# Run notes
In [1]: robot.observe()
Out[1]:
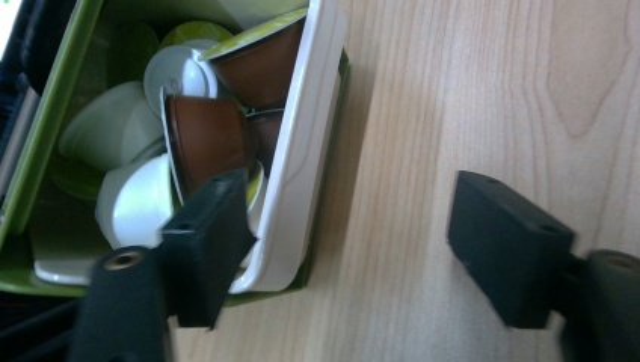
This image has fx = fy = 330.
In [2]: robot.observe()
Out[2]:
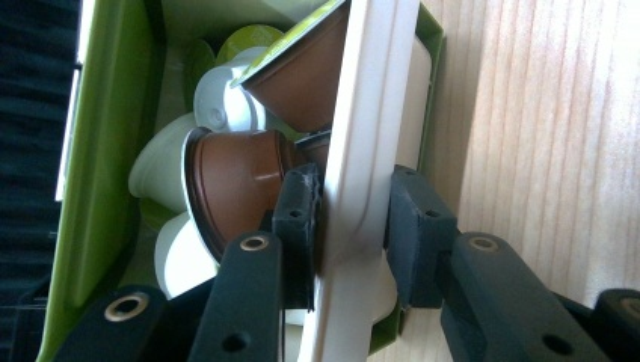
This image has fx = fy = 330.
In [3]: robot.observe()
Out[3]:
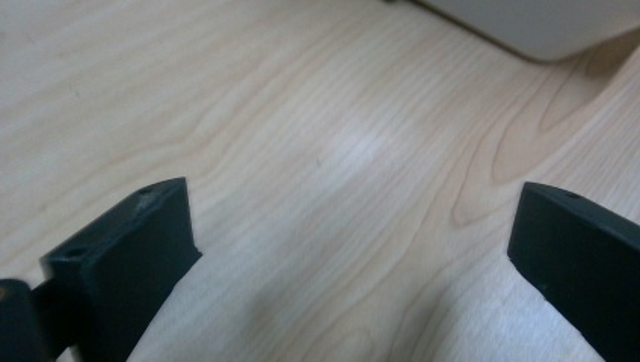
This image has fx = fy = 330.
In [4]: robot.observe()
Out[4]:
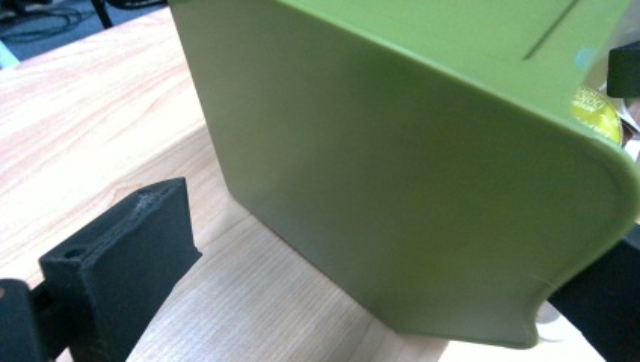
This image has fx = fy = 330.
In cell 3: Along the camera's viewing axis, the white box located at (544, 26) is 0.158 metres out.
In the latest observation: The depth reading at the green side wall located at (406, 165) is 0.080 metres.
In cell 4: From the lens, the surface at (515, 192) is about 0.064 metres away.
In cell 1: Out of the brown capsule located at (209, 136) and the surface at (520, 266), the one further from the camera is the brown capsule located at (209, 136).
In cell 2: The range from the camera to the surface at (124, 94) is 0.121 metres.
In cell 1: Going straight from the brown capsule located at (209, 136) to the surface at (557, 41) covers 0.138 metres.
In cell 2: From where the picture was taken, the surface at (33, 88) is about 1.533 metres away.
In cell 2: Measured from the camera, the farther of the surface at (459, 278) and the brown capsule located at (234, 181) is the brown capsule located at (234, 181).
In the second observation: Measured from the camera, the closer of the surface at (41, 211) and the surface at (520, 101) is the surface at (520, 101).
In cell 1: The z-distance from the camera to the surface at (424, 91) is 0.161 metres.
